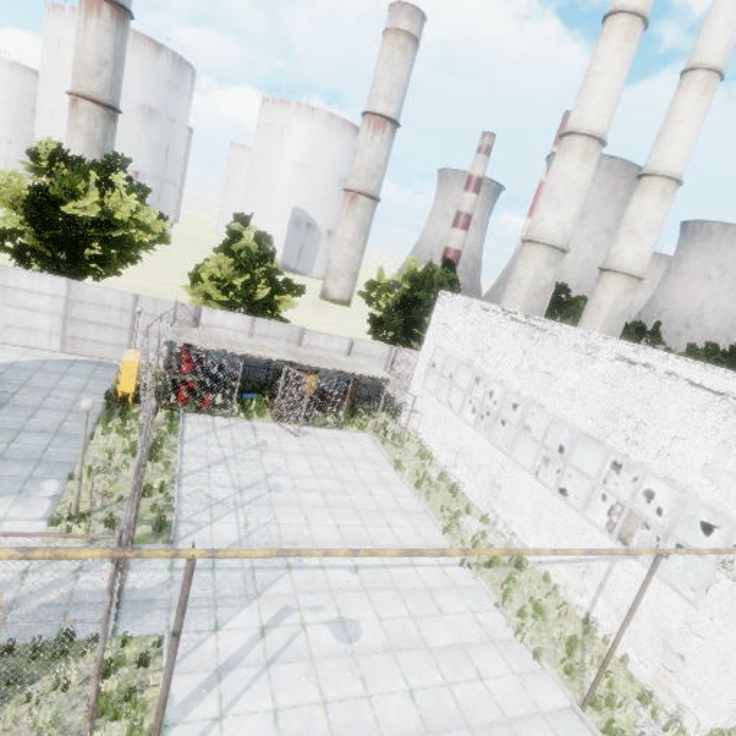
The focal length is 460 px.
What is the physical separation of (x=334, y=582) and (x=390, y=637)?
7.12 ft

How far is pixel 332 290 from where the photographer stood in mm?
73499

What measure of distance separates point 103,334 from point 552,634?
23519mm

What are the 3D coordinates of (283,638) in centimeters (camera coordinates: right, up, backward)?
(-192, -621, -1044)

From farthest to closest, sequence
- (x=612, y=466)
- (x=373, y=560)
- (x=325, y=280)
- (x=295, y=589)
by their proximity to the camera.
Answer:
(x=325, y=280) > (x=612, y=466) > (x=373, y=560) > (x=295, y=589)

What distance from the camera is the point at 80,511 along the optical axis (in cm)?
1279

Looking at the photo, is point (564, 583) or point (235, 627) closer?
point (235, 627)

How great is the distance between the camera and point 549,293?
1115 inches

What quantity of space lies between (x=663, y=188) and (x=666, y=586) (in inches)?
1044

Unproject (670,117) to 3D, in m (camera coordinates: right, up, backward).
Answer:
(18.90, 15.58, -28.79)

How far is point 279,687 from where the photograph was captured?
927 centimetres

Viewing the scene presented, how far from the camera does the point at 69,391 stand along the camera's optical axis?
64.2ft

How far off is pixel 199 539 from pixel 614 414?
12879 mm

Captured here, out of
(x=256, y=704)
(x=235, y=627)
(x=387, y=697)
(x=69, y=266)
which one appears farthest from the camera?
(x=69, y=266)

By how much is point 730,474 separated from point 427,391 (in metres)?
15.0

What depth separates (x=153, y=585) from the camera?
10991mm

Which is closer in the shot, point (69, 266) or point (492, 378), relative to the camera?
point (492, 378)

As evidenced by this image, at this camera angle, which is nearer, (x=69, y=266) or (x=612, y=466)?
(x=612, y=466)

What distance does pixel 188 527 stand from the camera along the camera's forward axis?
43.7 feet

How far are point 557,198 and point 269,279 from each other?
17.7 m

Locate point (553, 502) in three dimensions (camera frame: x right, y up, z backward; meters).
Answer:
(6.44, -4.69, -15.67)

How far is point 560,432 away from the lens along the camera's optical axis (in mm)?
22713

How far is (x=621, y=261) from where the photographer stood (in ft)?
99.1
